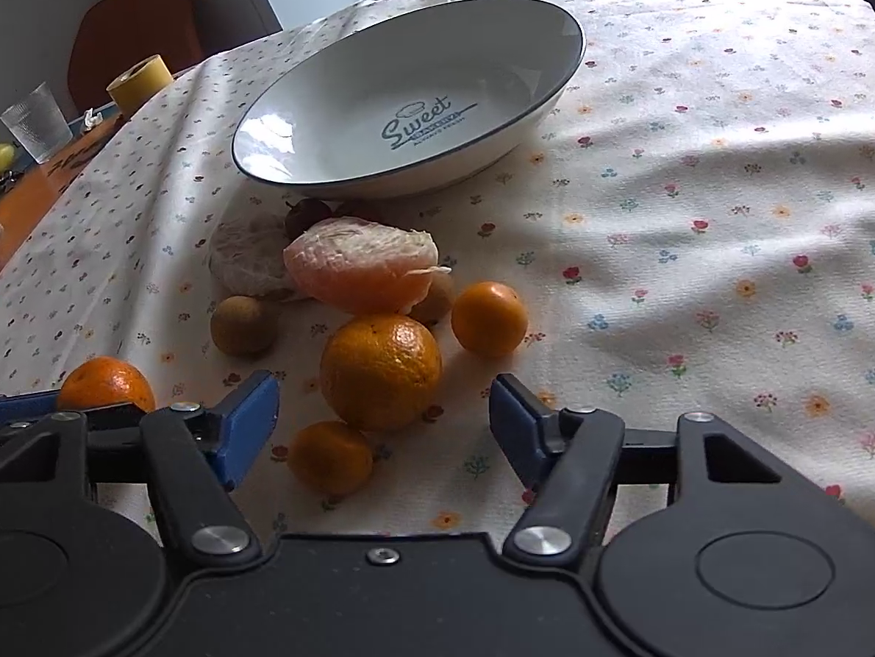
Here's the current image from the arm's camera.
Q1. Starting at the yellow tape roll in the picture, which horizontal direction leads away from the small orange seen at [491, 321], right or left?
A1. left

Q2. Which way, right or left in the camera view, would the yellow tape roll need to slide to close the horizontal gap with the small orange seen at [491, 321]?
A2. right

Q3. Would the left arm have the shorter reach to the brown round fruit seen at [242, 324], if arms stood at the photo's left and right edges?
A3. yes

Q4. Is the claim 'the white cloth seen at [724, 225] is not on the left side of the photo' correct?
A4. yes

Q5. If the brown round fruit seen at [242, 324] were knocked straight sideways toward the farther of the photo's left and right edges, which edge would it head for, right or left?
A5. right

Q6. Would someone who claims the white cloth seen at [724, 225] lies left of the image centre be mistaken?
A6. yes

